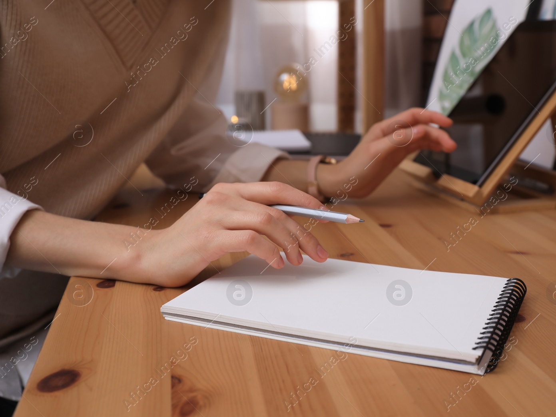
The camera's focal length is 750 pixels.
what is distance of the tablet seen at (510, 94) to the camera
0.686 m
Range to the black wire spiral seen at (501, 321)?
0.441 m
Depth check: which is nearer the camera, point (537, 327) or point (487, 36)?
point (537, 327)
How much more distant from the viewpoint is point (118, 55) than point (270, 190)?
0.142 m
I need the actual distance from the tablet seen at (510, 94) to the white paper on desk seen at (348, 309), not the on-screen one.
0.325 m
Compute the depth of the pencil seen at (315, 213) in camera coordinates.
0.511 m
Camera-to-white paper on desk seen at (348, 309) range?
0.456 m
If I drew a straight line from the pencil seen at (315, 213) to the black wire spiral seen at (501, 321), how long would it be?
0.146 m
